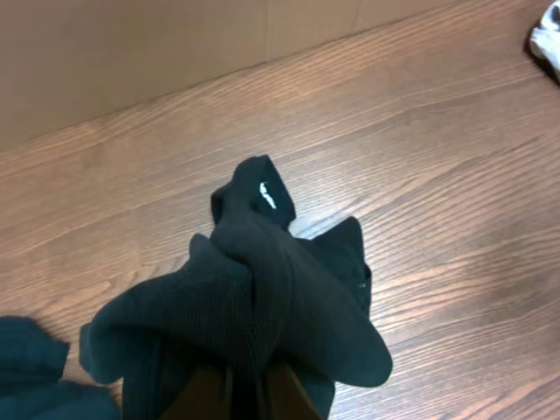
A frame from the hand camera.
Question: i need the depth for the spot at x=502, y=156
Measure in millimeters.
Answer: 566 mm

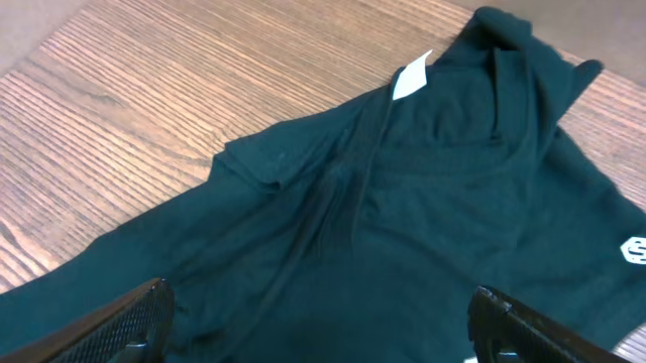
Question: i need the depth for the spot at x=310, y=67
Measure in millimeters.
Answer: 291 mm

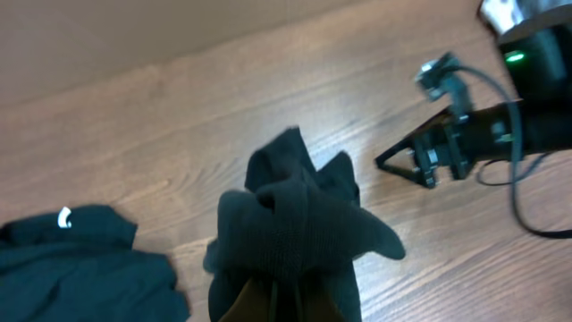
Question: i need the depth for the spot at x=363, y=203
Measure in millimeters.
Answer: 511 mm

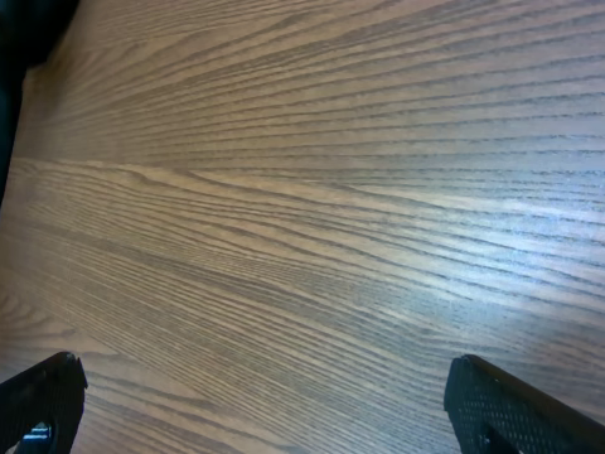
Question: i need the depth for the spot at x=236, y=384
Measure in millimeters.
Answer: 278 mm

